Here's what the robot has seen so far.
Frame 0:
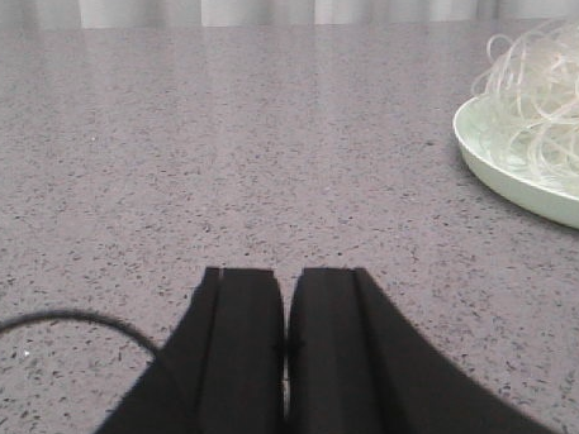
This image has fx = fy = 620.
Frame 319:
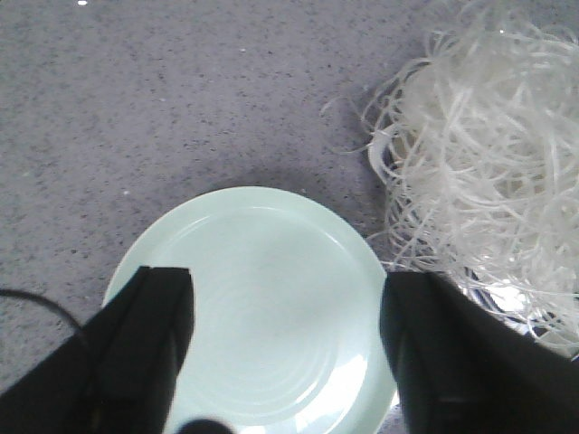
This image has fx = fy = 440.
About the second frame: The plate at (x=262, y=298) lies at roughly 28.7 centimeters from the camera.
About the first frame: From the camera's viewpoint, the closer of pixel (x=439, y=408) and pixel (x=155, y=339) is pixel (x=439, y=408).
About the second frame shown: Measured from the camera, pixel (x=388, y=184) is 30.2 centimeters away.
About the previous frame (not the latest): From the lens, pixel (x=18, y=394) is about 20.9 centimeters away.
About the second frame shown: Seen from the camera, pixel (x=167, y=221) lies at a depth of 28.3 centimeters.
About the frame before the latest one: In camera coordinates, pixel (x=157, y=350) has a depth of 9.4 centimeters.
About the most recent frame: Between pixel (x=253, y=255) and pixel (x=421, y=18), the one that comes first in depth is pixel (x=253, y=255).
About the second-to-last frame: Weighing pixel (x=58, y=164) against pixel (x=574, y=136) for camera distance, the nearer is pixel (x=574, y=136).
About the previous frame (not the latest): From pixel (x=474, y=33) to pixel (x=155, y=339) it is 51.0 centimeters.
